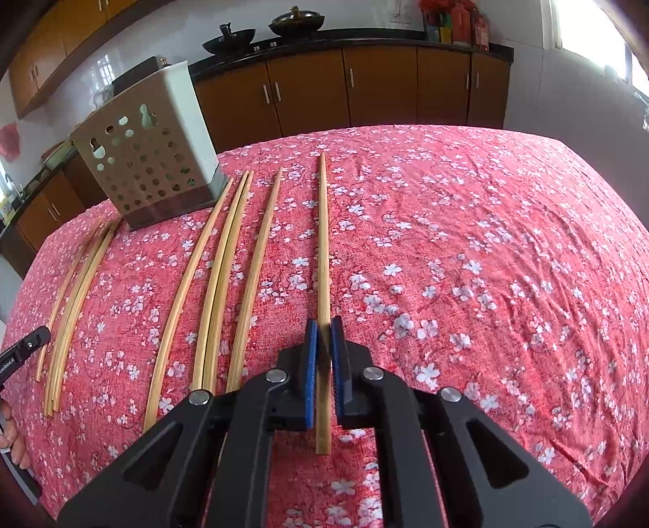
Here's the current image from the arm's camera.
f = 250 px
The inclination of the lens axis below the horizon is 50 deg.
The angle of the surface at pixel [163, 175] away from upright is 3 deg.
